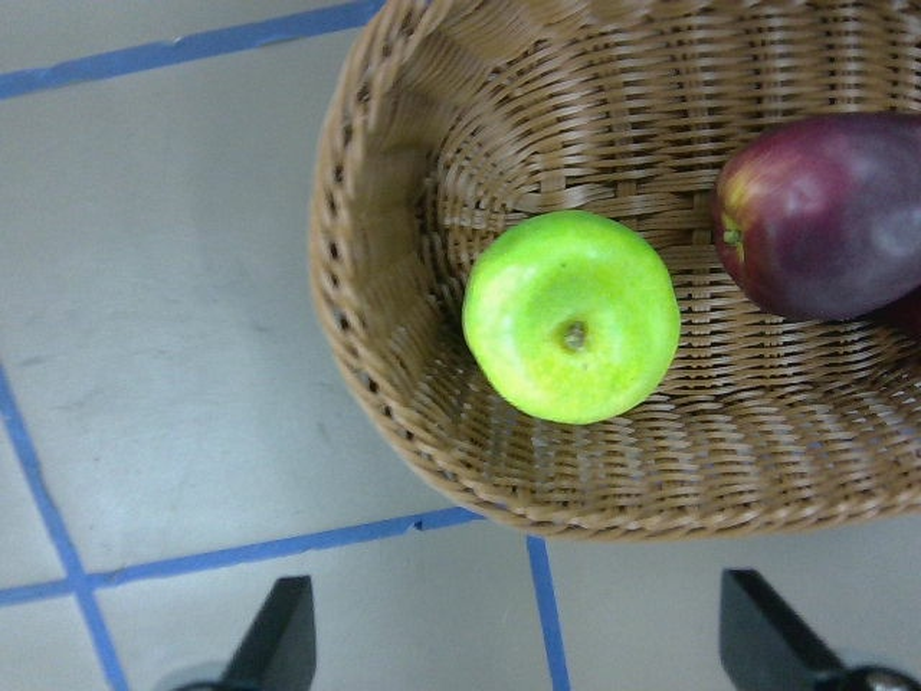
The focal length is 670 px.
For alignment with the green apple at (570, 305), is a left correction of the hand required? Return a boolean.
false
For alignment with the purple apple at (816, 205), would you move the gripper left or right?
right
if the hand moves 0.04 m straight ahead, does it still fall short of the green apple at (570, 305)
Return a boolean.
true
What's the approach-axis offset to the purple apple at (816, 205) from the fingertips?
3.0 in
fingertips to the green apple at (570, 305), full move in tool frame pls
1.0 in to the right; 2.5 in up; 3.2 in forward
